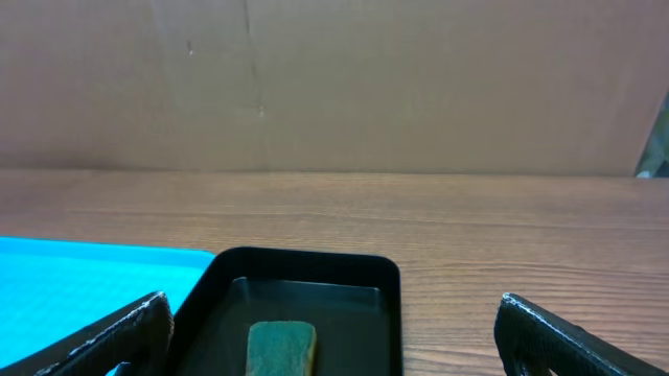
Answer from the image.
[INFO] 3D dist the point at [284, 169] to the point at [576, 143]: 51 cm.
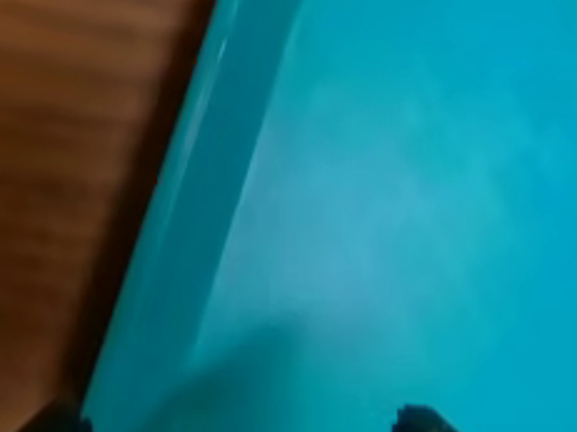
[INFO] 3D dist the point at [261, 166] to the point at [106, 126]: 3 cm.
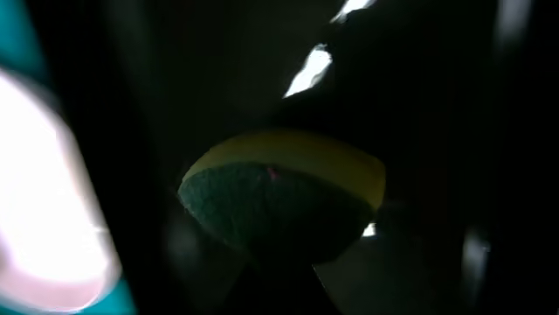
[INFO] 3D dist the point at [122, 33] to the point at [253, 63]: 7 cm.
